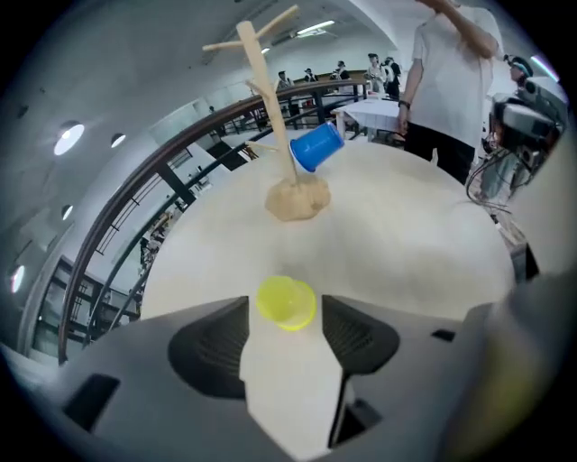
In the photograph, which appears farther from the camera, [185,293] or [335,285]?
[185,293]

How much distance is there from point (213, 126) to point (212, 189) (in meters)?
0.392

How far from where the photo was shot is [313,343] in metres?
0.153

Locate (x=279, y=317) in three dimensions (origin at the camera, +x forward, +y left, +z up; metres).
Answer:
(0.123, 0.008, -0.087)

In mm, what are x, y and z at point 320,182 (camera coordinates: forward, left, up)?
(322, -83, 119)

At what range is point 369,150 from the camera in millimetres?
380

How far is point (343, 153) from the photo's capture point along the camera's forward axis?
0.393m

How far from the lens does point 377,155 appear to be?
0.353 meters

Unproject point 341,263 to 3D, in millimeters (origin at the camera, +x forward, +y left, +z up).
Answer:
(207, -87, -53)

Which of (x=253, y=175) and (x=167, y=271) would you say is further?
(x=253, y=175)

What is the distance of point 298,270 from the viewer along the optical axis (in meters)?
0.220

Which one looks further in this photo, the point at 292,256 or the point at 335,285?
the point at 292,256

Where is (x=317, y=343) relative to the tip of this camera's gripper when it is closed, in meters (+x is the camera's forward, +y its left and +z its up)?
(0.042, -0.034, -0.099)

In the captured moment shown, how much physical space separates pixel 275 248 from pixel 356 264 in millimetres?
145

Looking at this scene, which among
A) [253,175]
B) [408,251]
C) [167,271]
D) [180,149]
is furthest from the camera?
[180,149]

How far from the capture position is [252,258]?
25.4 cm

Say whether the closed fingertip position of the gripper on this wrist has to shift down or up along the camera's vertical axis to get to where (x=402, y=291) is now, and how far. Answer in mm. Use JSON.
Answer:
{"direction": "down", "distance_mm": 37}

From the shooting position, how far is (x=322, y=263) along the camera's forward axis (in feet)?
0.710

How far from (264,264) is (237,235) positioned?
0.350 feet

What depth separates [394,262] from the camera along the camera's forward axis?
0.599 ft

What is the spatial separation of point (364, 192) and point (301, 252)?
0.200m

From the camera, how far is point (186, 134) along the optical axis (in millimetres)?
480

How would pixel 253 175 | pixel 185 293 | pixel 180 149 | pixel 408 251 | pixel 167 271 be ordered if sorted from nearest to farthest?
pixel 408 251 → pixel 185 293 → pixel 167 271 → pixel 253 175 → pixel 180 149

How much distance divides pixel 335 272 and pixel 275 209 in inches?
7.20

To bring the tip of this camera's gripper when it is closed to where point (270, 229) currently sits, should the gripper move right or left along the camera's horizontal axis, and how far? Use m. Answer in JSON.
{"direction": "left", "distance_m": 0.044}

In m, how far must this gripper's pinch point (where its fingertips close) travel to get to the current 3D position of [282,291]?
0.029

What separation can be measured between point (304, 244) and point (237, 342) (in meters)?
0.191
